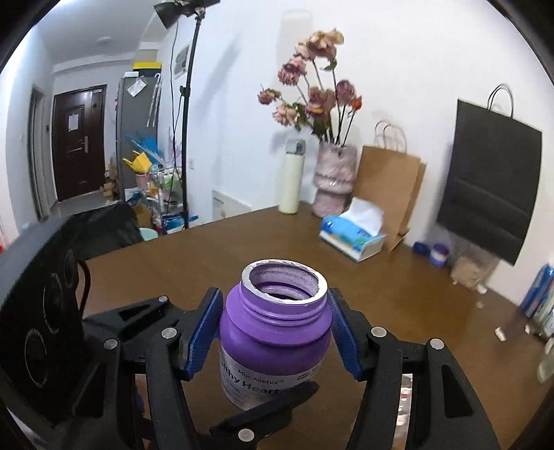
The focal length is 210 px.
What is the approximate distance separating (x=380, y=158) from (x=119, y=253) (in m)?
0.722

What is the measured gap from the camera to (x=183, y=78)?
54.40 inches

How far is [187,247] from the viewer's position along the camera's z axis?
445 millimetres

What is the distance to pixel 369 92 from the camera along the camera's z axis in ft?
1.700

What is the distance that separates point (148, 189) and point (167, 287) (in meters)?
1.948

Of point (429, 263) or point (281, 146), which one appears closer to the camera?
point (429, 263)

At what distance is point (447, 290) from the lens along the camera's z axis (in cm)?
36.6

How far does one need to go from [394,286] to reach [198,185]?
1.491 metres

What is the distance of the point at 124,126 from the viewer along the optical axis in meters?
1.798

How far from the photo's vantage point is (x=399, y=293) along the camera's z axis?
36.5cm

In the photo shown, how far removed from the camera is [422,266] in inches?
17.97

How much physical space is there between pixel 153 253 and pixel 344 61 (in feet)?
2.703

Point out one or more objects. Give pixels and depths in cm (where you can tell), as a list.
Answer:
- brown table (208, 256): 42.1 cm
- dark door (78, 142)

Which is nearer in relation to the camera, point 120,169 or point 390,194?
point 390,194

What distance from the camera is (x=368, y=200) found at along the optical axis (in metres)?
0.579

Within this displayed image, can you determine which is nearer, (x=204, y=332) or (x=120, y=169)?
(x=204, y=332)

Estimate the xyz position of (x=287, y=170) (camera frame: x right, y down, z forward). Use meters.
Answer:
(0.042, -0.195, 0.626)

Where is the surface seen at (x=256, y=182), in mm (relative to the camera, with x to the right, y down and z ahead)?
(-87, -264, 1047)
